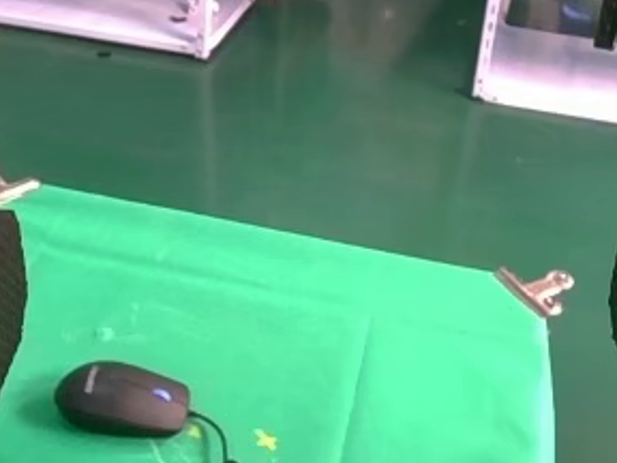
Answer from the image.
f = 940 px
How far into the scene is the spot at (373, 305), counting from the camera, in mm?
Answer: 961mm
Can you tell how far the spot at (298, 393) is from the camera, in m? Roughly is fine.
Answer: 0.85m
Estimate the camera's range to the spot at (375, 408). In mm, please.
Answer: 842mm
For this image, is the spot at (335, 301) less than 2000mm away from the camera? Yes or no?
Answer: Yes
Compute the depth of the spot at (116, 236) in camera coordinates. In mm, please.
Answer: 1015mm
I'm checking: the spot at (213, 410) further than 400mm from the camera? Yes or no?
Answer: Yes
